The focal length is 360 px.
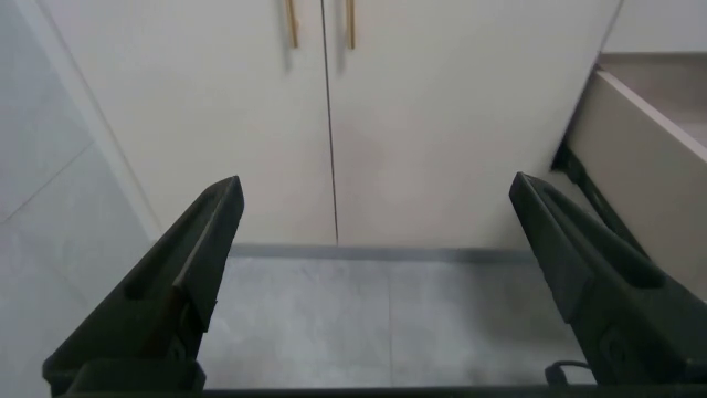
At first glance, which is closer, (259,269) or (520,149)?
(520,149)

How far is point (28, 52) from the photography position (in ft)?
1.62

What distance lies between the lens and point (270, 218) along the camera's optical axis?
0.73 m

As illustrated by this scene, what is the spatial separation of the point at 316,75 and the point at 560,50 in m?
0.34

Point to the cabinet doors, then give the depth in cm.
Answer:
[336,100], 55.2 cm

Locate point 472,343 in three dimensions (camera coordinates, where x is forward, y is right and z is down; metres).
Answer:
(0.734, 0.244, 0.280)

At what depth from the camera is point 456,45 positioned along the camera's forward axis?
49.1cm

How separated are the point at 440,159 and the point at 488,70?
0.535 ft

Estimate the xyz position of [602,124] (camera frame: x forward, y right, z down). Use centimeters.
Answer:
(50.9, 35.5, -11.4)

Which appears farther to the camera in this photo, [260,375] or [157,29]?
[260,375]

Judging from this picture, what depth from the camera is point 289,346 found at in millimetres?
739

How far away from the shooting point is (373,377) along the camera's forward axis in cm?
69.1

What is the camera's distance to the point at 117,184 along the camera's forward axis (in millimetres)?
678

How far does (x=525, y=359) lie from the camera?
2.330ft

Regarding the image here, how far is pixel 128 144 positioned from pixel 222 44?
0.866ft

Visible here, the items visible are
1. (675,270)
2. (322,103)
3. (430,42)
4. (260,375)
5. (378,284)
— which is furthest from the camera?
(378,284)

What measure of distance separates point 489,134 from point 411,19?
223 millimetres

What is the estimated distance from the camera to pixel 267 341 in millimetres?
748
